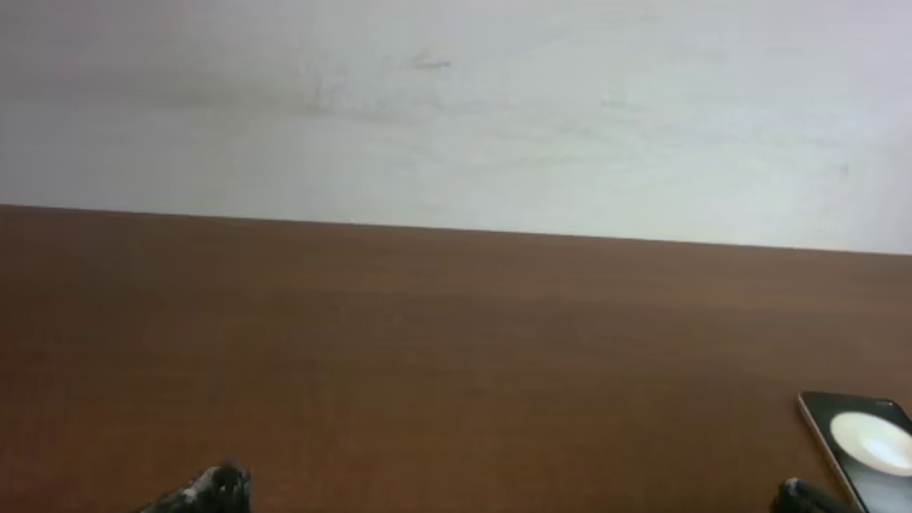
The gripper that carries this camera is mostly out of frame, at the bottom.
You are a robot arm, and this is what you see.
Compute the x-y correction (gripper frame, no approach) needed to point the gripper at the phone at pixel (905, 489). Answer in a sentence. You'd move 9.0 inches to the right and 6.6 inches down.
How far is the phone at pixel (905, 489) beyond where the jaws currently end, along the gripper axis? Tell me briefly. Estimated 7.0 inches.
